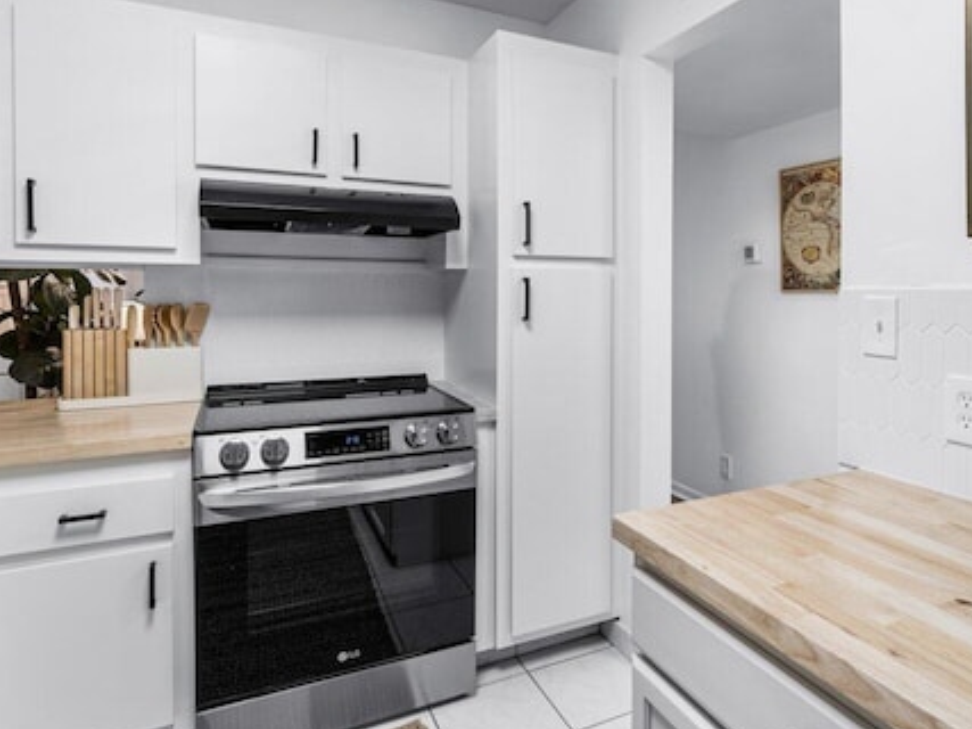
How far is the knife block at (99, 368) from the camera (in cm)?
204.7
